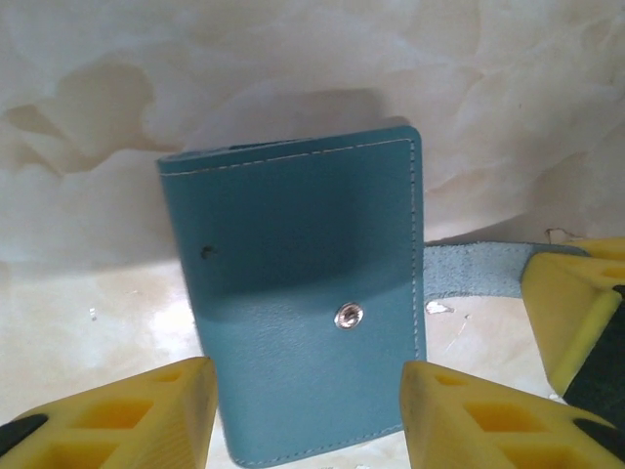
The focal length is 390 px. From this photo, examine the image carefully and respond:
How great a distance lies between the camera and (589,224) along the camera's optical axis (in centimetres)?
14.1

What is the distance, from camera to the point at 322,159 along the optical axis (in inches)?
3.93

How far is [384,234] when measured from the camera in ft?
0.361

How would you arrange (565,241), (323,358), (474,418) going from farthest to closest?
(565,241), (323,358), (474,418)

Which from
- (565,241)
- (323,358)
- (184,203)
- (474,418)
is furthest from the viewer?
(565,241)

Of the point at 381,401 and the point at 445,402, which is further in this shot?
the point at 381,401

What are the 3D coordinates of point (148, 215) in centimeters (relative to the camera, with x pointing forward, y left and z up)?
(11.8, 4.8, 0.7)

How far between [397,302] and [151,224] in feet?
0.261

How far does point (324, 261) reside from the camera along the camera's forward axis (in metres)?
0.108

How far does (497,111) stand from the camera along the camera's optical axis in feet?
0.400

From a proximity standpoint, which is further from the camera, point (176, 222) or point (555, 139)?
point (555, 139)

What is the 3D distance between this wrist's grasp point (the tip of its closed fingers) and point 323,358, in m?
0.025

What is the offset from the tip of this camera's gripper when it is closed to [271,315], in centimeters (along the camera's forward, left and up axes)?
(1.6, 1.1, 1.2)

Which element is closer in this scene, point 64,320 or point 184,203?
point 184,203

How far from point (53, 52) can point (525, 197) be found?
0.152 m

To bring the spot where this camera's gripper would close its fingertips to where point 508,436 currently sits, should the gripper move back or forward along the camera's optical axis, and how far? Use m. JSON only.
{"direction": "back", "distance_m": 0.035}

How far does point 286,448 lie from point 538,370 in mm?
112

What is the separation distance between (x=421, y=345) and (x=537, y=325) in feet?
0.119

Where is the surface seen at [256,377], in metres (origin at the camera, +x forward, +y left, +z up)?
(0.117, 0.015, -0.043)

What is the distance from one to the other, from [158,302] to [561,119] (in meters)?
0.147

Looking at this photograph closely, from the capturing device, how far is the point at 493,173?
129 millimetres

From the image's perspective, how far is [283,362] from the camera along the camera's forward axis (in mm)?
116

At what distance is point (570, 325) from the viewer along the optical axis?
0.339 ft

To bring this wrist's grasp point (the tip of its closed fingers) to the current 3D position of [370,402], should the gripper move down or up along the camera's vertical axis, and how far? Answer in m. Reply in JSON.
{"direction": "down", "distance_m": 0.020}

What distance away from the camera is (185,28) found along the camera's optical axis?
10.2cm

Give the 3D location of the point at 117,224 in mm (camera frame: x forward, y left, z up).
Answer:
(117, 58, 4)

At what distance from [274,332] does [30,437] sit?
0.064 m
